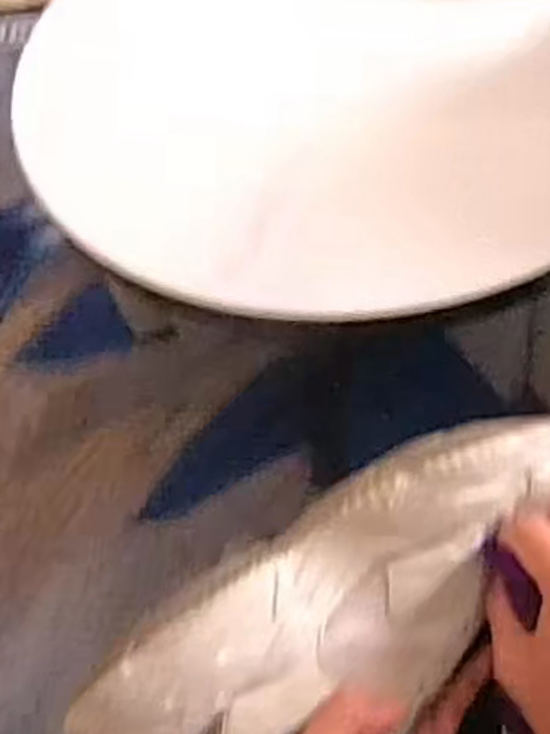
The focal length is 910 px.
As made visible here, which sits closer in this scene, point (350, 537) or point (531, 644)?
point (531, 644)

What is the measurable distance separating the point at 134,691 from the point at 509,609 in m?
0.178

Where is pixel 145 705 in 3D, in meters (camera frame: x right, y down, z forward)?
(-0.056, 0.151, 0.458)

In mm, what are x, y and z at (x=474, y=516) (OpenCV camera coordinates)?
(104, 77, 485)

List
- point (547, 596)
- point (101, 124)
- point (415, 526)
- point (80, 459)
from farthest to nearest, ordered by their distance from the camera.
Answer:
point (80, 459) > point (101, 124) > point (415, 526) > point (547, 596)

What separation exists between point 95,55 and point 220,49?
14.8 cm

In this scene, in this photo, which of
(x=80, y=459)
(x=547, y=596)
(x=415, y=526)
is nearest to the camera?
(x=547, y=596)

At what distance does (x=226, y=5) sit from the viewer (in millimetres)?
1070

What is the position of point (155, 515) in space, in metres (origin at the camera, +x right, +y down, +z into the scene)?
(-0.144, 0.178, 1.212)

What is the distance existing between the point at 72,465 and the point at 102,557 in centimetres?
15.2

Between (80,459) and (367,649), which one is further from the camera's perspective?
(80,459)

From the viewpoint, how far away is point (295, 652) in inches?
18.52

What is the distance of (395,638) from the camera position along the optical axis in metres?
0.484

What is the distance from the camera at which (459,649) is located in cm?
49.3

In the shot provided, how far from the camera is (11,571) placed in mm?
1192

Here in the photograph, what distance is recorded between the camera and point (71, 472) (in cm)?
127.4

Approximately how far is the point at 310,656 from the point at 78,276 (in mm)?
1024

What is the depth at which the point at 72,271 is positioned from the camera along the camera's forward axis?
55.57 inches

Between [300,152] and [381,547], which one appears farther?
[300,152]

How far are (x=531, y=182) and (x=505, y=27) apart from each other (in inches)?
10.62

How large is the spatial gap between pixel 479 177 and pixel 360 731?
2.149ft

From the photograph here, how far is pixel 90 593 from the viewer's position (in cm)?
111.8

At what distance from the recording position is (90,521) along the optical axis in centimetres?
123.1
